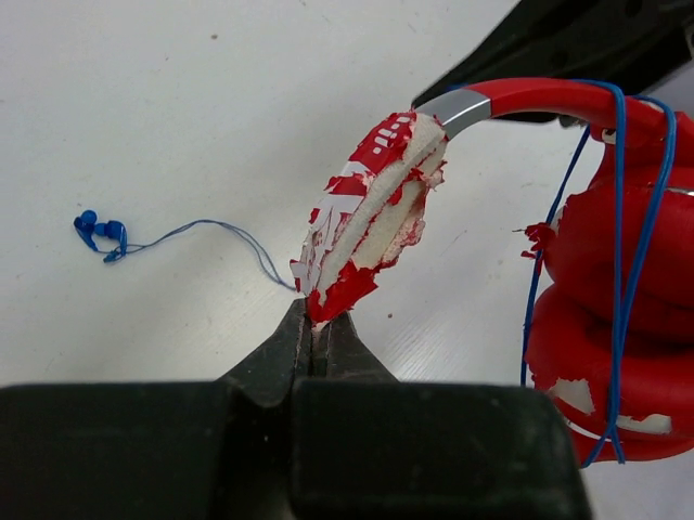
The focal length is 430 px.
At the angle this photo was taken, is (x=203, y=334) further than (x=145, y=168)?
No

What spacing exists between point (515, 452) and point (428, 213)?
421 mm

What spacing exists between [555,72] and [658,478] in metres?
0.435

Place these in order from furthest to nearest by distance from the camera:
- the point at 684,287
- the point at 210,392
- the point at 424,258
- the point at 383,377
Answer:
the point at 424,258
the point at 684,287
the point at 383,377
the point at 210,392

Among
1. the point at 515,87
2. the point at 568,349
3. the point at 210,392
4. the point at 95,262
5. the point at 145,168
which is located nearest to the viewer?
the point at 210,392

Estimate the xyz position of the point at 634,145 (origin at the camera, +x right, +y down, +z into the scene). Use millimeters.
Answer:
(96, -38, 136)

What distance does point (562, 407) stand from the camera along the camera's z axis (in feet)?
0.575

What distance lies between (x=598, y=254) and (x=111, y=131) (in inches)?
15.75

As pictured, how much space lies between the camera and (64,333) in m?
0.334

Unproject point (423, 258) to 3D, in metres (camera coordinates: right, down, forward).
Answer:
(0.084, -0.006, 0.423)

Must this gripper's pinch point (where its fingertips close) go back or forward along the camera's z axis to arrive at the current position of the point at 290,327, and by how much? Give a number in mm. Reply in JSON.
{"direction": "back", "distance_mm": 33}

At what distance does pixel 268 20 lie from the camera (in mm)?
459

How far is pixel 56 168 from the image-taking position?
1.203 ft

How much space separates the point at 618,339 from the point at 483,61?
0.142 metres

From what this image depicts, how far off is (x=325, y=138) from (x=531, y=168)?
0.789ft

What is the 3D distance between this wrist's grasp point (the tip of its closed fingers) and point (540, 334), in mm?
103

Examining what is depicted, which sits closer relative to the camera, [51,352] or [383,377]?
[383,377]

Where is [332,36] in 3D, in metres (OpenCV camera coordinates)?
(-0.007, -0.255, 0.472)

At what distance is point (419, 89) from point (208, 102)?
0.231 metres

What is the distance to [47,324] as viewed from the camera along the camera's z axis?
0.333 m

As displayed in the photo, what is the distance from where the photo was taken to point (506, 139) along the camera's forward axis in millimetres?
489

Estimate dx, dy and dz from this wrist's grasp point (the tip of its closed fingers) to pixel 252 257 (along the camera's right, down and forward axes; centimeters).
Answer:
(-7.3, -2.3, 23.6)

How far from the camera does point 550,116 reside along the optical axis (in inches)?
10.05

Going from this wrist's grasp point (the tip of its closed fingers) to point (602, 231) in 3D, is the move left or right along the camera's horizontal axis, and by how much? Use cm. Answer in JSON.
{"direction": "right", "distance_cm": 9.7}

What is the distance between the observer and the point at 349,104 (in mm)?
453

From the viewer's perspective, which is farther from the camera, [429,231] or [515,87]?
[429,231]

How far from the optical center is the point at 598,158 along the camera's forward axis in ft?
1.675
